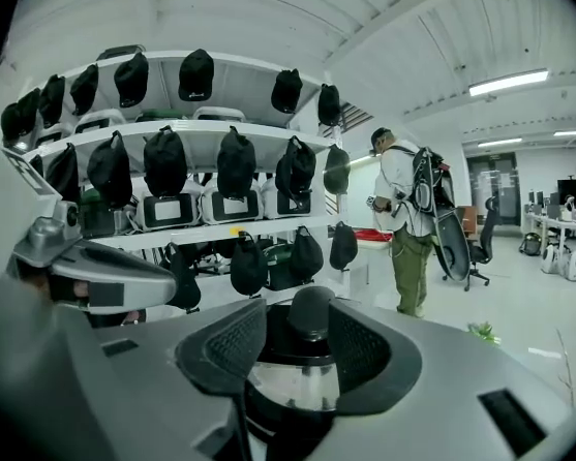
If you measured from the camera, how much farther would the spot at <408, 254> be than the spot at <236, 297>?
about 19.0cm
How much farther away does the spot at <380, 118> sit than the spot at <207, 292>?
about 158.6cm
Depth-wise, the spot at <277, 255> or the spot at <187, 280>: which comes first?
the spot at <187, 280>
distance camera the spot at <336, 159>
about 70.7cm
